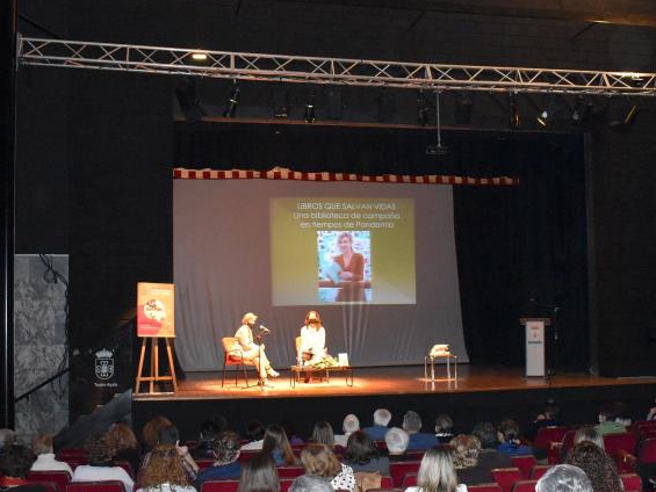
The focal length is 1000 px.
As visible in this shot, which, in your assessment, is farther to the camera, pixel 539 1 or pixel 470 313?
pixel 470 313

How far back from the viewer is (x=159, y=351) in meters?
13.3

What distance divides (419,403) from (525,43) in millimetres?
5224

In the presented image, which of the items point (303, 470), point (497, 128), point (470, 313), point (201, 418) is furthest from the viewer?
point (470, 313)

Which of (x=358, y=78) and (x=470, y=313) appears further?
(x=470, y=313)

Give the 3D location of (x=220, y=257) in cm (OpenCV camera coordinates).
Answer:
(-165, 17, 1542)

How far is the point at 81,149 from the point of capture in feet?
41.4

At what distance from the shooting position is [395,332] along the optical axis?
1605 cm

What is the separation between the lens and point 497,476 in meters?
5.58

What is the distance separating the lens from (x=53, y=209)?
12.4 metres

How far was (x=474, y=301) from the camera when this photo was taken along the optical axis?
53.6 feet

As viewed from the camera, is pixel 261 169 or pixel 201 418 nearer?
pixel 201 418

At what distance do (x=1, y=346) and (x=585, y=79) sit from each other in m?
7.85

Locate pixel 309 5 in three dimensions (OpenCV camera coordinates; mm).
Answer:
(-243, -3155, 13054)

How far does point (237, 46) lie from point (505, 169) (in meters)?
5.13

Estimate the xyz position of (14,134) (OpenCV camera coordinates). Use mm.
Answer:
(-3153, -1130, 10216)

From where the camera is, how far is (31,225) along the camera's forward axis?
12.3 metres

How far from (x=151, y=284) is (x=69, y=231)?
60.9 inches

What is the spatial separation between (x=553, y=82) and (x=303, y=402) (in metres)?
5.84

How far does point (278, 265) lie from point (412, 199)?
7.97 ft

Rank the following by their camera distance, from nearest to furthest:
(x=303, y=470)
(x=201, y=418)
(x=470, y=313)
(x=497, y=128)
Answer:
(x=303, y=470), (x=201, y=418), (x=497, y=128), (x=470, y=313)

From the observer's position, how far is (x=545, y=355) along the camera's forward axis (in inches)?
554

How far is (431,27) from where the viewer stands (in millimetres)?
13348
